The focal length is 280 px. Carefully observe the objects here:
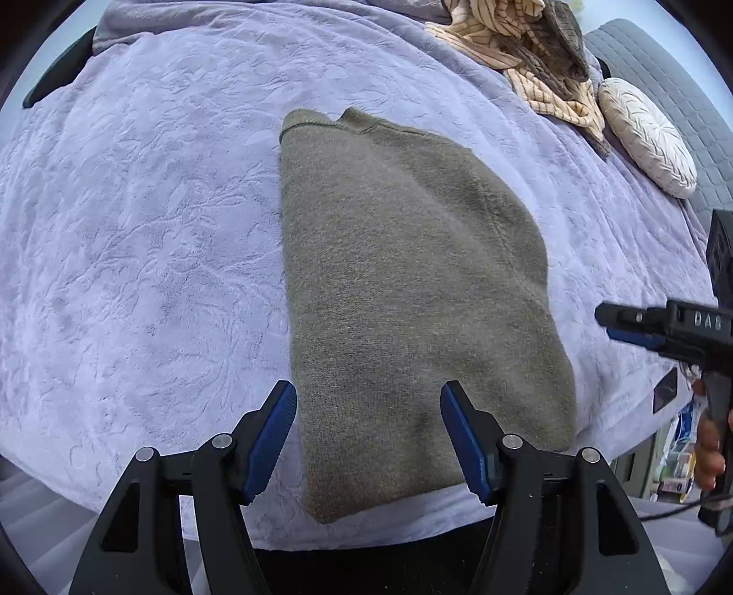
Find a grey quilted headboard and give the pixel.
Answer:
[678,83]

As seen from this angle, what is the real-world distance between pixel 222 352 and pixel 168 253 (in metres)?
0.09

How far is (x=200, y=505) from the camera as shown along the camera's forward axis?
0.153ft

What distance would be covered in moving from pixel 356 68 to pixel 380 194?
0.24 m

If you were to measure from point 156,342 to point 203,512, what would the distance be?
15.7 cm

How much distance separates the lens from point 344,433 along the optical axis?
13.0 centimetres

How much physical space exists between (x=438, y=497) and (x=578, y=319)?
212mm

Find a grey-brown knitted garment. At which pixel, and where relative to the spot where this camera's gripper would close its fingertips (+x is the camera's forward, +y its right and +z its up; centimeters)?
(408, 284), offset (2.4, 2.2, 5.0)

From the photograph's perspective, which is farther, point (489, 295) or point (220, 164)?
point (220, 164)

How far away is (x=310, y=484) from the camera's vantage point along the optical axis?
12.4cm

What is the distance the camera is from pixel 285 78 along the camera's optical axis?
227 mm

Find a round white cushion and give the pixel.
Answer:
(646, 137)

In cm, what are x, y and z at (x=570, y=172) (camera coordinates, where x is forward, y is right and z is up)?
(30.9, 30.6, 21.0)

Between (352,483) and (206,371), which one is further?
(206,371)

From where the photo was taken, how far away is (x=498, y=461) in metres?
0.07

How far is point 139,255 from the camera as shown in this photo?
16.3 centimetres

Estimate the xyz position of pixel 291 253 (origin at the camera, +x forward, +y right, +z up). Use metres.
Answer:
(0.168, -0.047, 0.036)

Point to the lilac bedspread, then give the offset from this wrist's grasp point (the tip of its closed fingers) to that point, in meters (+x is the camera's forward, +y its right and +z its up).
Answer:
[138,256], offset (0.032, -0.178, 0.077)

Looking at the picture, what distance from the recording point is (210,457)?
0.209 feet

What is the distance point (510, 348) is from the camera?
0.513 feet
